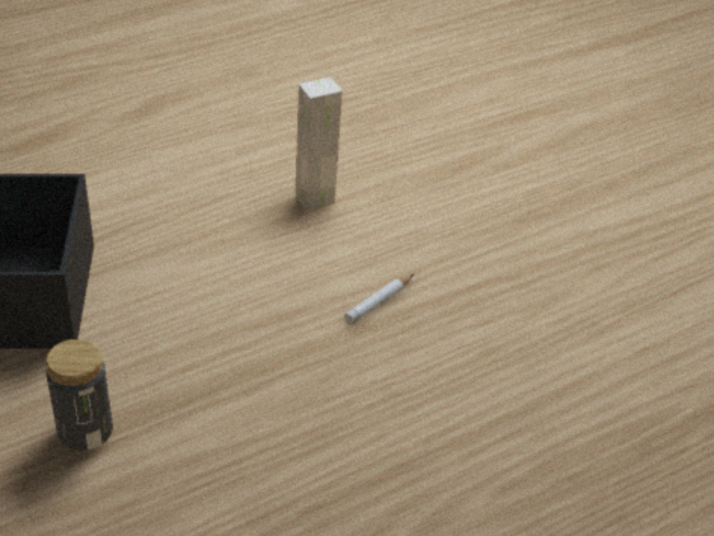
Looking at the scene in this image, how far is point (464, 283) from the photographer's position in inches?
54.82

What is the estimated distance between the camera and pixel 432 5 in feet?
6.527

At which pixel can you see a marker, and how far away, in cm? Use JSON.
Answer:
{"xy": [376, 299], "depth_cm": 133.4}

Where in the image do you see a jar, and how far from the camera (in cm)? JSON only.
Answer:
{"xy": [79, 394], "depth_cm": 106.8}

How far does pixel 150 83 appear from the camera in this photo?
172.9 centimetres

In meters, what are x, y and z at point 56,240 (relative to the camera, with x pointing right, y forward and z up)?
(-0.405, 1.383, 0.038)

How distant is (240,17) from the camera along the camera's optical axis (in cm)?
192.1

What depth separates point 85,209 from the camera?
1.325m

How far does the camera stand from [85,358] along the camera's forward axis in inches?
42.29

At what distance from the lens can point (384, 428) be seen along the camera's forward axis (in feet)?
3.908

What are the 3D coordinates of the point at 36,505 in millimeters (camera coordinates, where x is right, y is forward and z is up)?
(-338, 1071, -251)

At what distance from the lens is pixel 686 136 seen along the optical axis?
1690 millimetres
